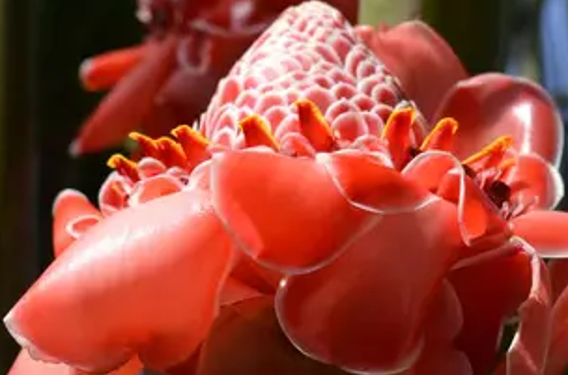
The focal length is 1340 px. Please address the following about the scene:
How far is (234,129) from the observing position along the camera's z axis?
30 centimetres

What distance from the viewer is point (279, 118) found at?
0.96ft

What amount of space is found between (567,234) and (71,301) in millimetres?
102

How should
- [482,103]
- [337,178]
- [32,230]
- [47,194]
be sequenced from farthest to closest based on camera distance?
1. [47,194]
2. [32,230]
3. [482,103]
4. [337,178]

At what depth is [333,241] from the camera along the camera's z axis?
247mm

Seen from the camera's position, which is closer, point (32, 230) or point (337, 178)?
point (337, 178)

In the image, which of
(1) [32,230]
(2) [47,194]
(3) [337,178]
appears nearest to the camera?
(3) [337,178]

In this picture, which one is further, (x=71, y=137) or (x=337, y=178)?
(x=71, y=137)

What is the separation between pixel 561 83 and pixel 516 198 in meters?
1.02

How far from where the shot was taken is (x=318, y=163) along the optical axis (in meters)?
0.25

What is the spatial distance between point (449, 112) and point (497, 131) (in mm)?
12

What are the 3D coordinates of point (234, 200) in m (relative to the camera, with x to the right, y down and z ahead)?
(-0.01, 0.00, 0.25)

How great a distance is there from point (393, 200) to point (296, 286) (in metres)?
0.02

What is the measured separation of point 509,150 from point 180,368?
0.09 meters

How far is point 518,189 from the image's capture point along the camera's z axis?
303 millimetres

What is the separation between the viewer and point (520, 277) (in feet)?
0.87

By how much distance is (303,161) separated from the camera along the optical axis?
25cm

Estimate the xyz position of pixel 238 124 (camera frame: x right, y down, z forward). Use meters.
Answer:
(-0.01, -0.01, 0.30)

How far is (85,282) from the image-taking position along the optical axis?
0.81 feet

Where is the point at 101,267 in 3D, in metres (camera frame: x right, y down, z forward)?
(-0.03, 0.01, 0.25)

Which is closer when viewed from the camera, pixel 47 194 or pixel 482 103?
pixel 482 103

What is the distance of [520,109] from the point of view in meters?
0.32

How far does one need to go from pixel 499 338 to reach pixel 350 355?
0.14 feet
